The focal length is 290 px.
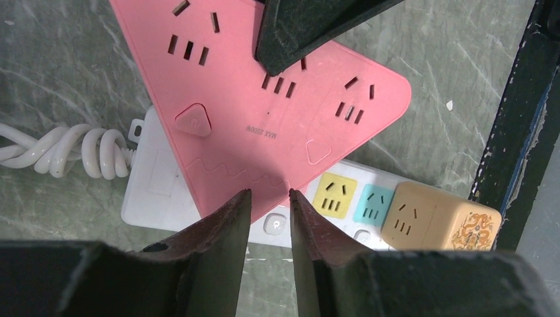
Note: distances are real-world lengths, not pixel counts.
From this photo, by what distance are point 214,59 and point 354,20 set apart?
2.35 inches

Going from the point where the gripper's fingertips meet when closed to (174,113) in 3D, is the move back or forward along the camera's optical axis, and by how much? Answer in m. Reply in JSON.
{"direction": "back", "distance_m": 0.023}

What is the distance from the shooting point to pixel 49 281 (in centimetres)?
3.1

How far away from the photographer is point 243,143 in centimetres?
14.2

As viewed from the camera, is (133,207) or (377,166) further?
(377,166)

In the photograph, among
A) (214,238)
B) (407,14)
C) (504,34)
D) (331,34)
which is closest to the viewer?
(214,238)

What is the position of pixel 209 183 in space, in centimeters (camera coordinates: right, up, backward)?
(-3.6, -1.2, -14.7)

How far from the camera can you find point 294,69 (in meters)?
0.13

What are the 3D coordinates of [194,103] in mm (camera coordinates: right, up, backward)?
(-38, 25, -127)

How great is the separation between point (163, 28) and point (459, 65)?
0.28 metres

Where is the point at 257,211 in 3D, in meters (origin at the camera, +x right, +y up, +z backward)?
(-0.012, -0.028, -0.159)

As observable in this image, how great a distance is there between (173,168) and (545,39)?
1.325ft

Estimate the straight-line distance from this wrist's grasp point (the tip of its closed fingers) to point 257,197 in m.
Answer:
0.01

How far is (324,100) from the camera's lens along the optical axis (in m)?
0.14

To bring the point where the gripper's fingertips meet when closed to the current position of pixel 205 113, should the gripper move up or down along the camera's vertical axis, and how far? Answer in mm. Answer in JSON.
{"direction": "up", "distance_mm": 39}

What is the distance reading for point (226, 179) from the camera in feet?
0.49

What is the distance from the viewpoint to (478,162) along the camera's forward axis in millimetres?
320

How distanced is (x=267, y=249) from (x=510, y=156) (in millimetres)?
309

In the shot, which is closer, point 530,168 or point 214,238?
point 214,238

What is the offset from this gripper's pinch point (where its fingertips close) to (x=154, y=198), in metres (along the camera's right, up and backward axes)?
(-0.073, -0.007, -0.031)

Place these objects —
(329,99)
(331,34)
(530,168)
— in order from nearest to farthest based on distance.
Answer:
(331,34) < (329,99) < (530,168)

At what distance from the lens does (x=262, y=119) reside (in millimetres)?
138

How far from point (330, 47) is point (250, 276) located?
7.98 inches

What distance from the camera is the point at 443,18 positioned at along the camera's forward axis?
0.849ft

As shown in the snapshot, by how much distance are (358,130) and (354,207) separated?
10.0 cm

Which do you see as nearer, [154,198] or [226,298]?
[226,298]

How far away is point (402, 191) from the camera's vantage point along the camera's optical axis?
0.24m
